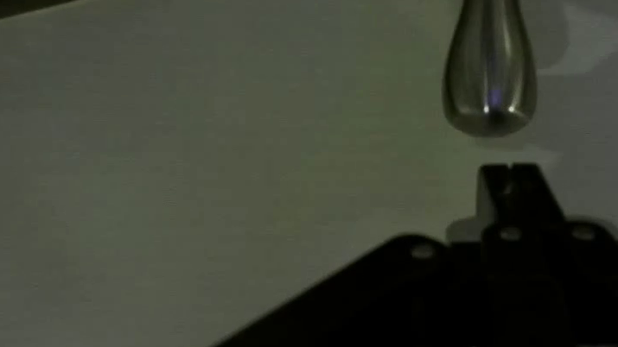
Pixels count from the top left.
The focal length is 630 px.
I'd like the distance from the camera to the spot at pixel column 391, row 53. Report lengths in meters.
0.324 m
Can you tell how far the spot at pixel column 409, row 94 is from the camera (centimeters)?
31.8 cm
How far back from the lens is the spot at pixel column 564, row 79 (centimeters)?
28.9 cm
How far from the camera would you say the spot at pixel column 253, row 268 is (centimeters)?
34.0 cm
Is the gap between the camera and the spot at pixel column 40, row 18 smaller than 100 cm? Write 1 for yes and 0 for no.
1
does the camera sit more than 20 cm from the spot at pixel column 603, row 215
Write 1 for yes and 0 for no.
1
